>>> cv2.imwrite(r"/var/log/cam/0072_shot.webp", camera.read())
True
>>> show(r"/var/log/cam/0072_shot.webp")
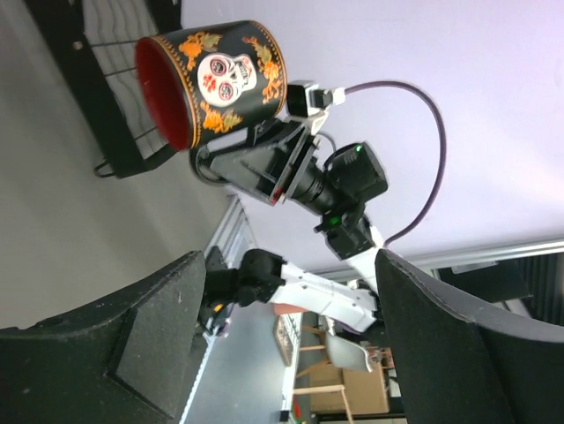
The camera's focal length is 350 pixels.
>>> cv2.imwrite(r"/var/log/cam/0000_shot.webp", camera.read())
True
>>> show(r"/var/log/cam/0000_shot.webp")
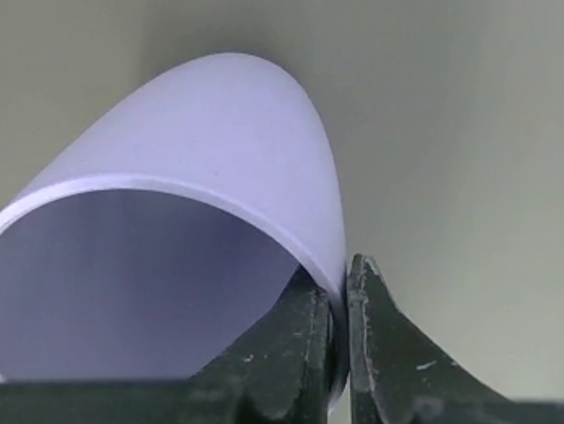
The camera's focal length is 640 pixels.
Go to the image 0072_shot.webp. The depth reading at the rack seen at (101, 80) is 38 centimeters.
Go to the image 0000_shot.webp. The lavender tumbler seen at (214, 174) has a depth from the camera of 12 centimeters.
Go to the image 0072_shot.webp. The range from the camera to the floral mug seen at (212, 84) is 29 centimeters.
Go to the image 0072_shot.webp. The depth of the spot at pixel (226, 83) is 29 centimeters.
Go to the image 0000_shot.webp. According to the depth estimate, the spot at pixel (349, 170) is 23 centimeters from the camera.
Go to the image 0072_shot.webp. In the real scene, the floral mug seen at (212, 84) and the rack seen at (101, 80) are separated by 18 centimeters, point to point.
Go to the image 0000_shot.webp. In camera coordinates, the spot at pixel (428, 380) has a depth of 8 centimeters.
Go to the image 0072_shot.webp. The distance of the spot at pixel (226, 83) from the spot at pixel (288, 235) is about 69 centimeters.
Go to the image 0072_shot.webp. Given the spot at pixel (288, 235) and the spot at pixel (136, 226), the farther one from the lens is the spot at pixel (288, 235).
